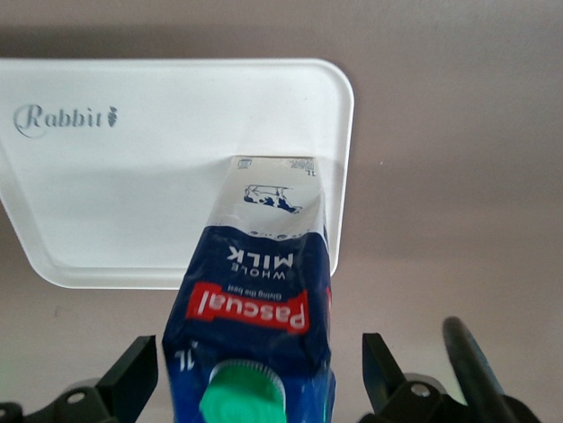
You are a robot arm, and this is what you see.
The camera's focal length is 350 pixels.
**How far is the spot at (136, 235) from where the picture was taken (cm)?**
34.1

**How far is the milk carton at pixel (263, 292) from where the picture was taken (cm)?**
15.6

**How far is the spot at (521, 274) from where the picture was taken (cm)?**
37.0

